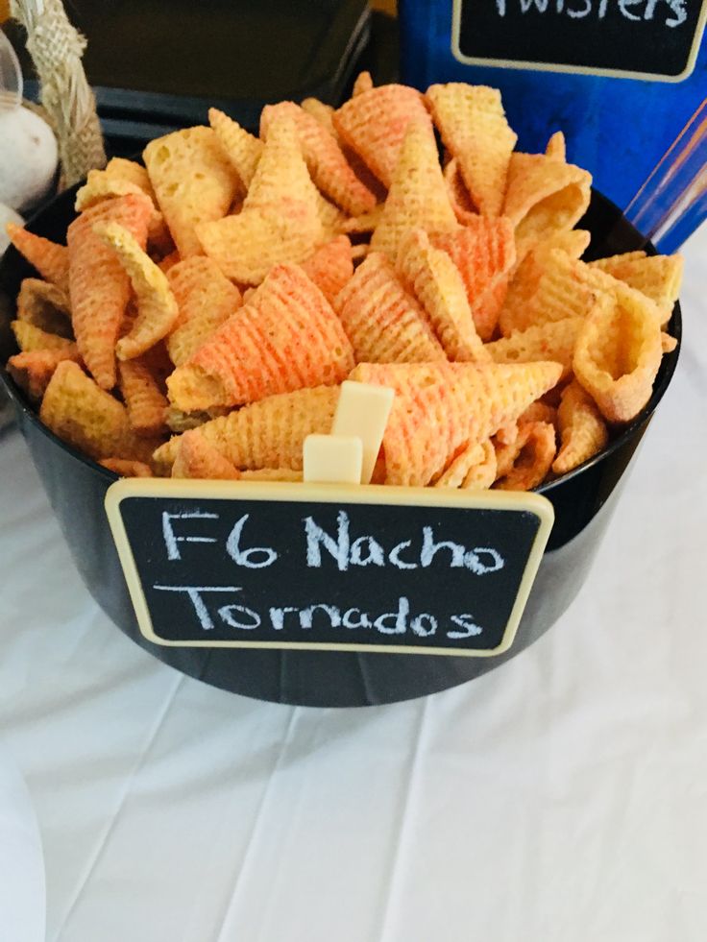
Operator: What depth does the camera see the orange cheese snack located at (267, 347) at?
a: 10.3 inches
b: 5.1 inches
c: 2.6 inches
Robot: a: 10.3 inches
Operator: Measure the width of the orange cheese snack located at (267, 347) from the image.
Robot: 0.7 inches
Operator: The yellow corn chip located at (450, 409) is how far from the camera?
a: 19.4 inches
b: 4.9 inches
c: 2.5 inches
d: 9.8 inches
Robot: d: 9.8 inches
